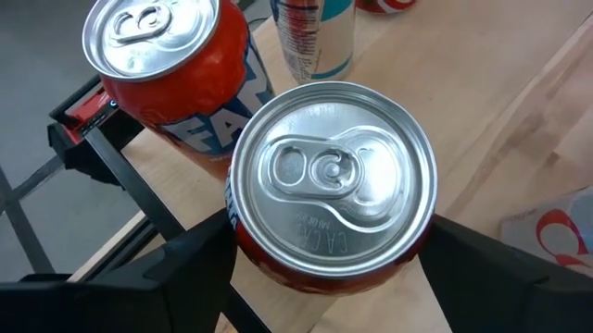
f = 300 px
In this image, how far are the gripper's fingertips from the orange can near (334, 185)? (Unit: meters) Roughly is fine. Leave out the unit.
0.03
